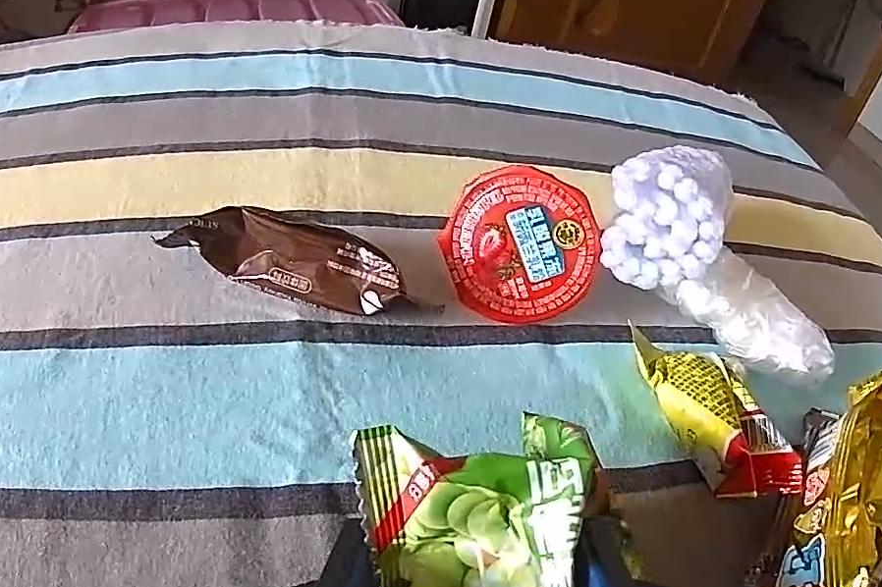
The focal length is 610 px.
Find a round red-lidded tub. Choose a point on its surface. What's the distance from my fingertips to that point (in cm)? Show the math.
Where the fingertips would meet: pixel (477, 535), depth ≈ 13.1 cm
Round red-lidded tub: pixel (521, 246), depth ≈ 17.0 cm
Forward = object depth − fingertip depth = 17.0 − 13.1 = 3.9 cm
Right of the fingertips ≈ 1.2 cm
Down from the fingertips ≈ -7.2 cm
Straight-line distance = √(forward² + right² + down²) = √(3.9² + 1.2² + (-7.2)²) = 8.3 cm
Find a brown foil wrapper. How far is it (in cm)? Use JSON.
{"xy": [300, 271], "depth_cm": 16.0}
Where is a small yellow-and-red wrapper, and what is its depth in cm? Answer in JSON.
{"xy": [717, 418], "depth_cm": 14.5}
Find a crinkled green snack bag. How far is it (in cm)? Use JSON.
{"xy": [496, 575], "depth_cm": 10.4}
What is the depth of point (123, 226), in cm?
17.2
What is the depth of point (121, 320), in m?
0.149
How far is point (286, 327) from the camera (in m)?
0.161
